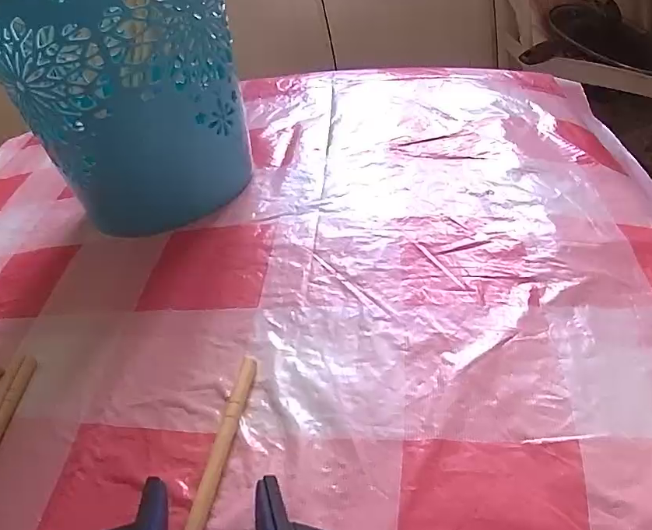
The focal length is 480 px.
Input: More than 110 mm between the camera and the spot at pixel (222,181)?
Output: Yes
Input: depth from camera for the spot at pixel (201,163)
Output: 227 mm
Input: Not the pixel distance, the real one: how far is the spot at pixel (599,446) from the lone chopstick at (226,432)?
Output: 116 mm
